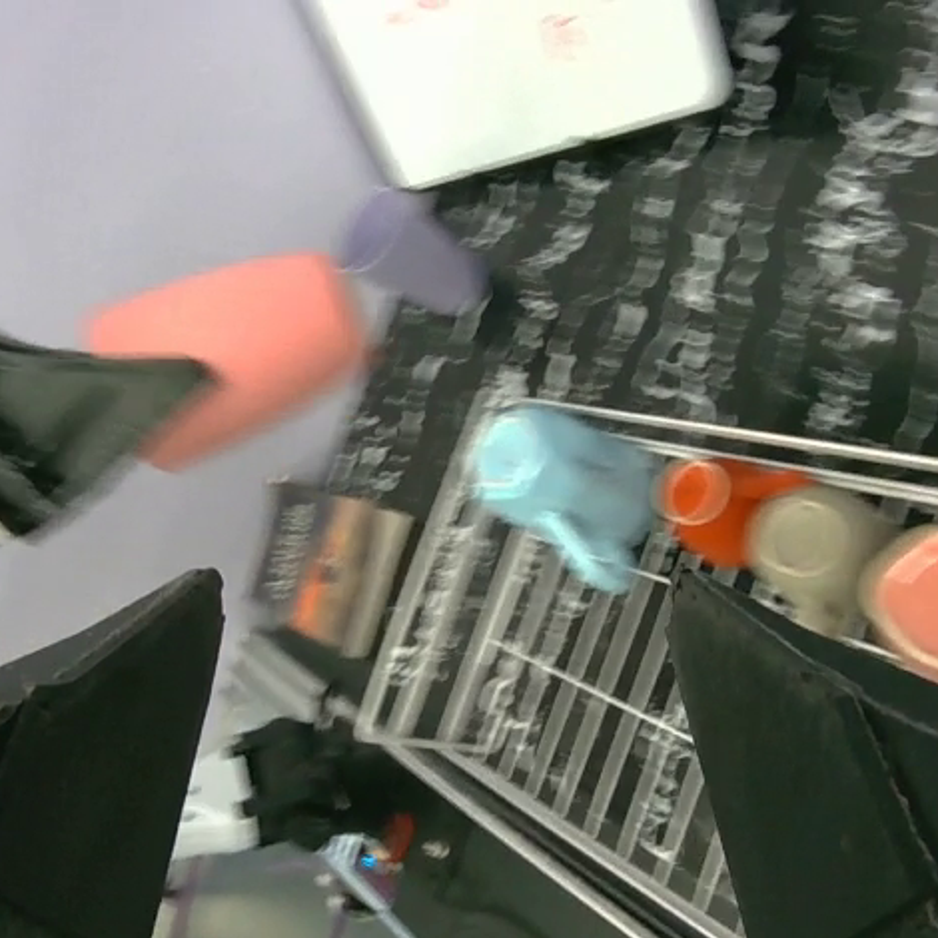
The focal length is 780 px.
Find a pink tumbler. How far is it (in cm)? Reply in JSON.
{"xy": [274, 324], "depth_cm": 31.5}
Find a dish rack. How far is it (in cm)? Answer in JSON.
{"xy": [527, 677], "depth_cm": 60.7}
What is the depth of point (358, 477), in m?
0.837
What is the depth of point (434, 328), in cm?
81.6
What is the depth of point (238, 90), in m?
0.778
